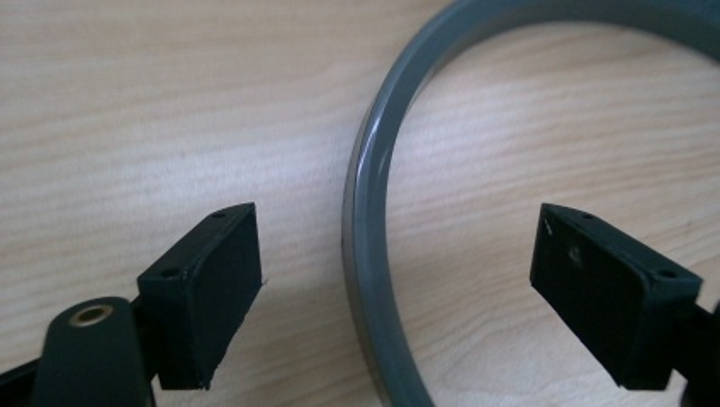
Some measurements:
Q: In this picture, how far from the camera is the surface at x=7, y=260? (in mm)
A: 121
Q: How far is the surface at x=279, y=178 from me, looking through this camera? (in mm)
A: 140
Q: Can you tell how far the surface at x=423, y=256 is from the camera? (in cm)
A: 13.7
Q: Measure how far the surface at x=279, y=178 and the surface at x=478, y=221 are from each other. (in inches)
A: 3.1
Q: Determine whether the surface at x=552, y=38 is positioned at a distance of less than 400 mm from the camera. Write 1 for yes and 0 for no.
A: 1
